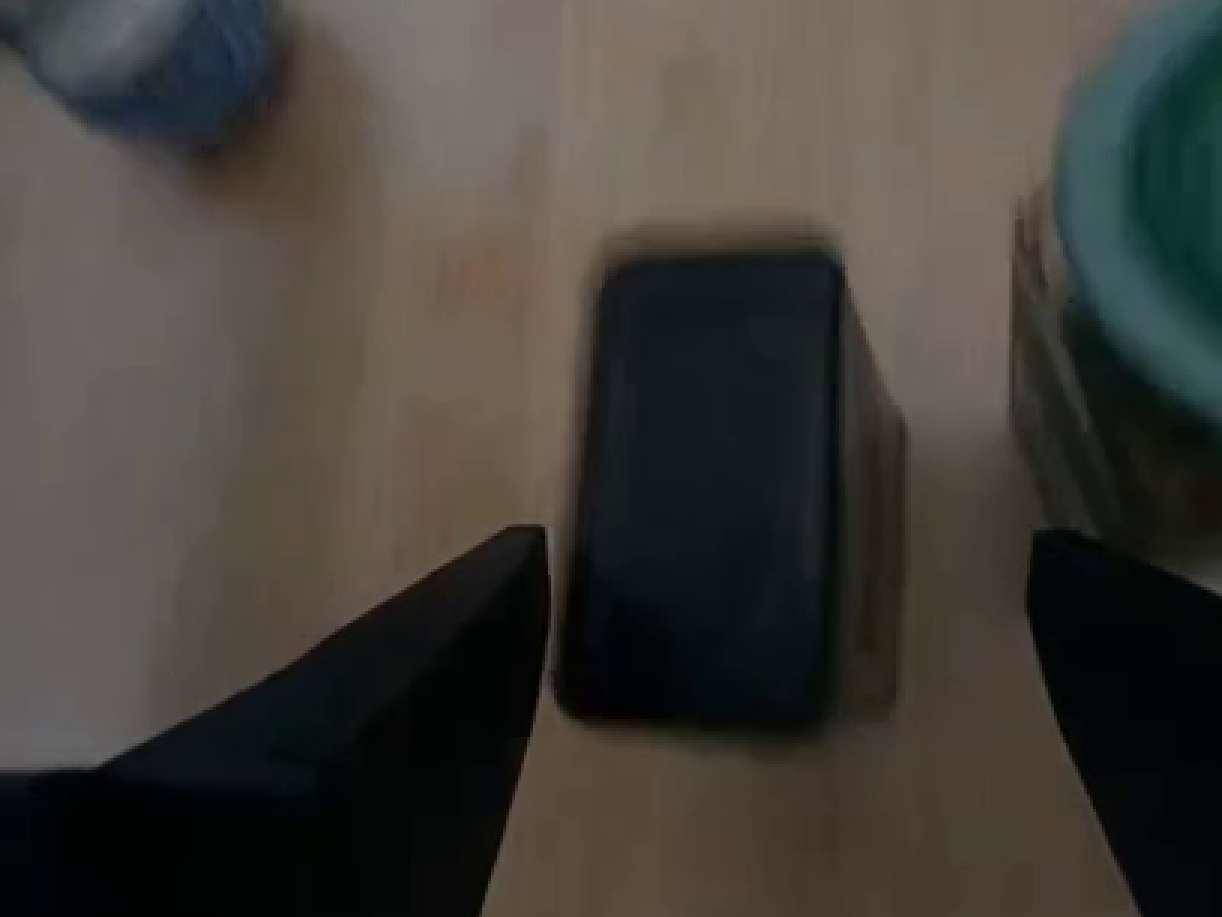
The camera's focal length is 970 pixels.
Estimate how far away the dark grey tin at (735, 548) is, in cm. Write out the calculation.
Real span ≈ 5.3 cm
Endpoints: (720, 736), (762, 231)
Span in the image = √((762 − 720)² + (736 − 231)²) = 507 px
Distance from the camera = focal length × real span / span in the image = 970 × 5.3 / 507 = 10.1 cm
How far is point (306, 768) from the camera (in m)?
0.057
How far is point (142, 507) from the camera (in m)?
0.229
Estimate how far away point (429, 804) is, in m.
0.072
